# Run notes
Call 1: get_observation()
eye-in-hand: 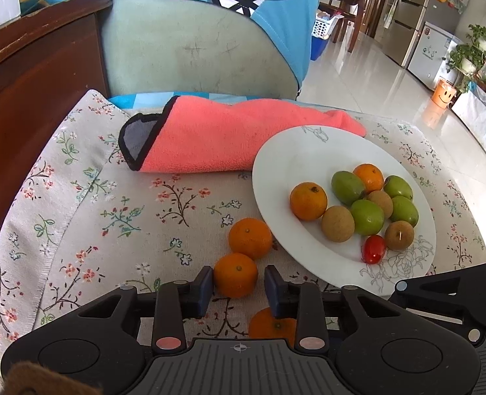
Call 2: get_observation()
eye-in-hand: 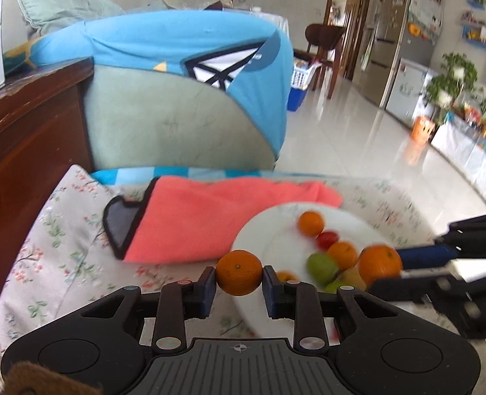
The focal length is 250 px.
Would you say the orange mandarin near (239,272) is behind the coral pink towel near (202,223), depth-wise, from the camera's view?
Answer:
no
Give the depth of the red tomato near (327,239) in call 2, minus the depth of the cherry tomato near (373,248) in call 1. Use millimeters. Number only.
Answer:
79
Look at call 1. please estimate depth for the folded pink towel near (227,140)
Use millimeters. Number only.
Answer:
234
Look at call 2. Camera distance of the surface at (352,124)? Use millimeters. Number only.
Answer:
1820
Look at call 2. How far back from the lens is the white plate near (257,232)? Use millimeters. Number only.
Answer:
259
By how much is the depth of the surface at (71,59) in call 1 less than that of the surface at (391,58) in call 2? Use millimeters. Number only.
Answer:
2033
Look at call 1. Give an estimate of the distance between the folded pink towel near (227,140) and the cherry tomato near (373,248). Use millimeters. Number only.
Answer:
165
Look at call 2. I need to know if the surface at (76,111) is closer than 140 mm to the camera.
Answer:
no
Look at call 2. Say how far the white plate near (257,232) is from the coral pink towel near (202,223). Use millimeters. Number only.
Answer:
60
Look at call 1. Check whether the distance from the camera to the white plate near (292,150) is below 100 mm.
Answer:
no
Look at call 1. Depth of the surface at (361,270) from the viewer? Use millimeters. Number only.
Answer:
171
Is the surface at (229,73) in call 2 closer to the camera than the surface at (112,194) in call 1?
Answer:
no
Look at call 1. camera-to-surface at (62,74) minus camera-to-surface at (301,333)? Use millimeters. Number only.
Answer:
139
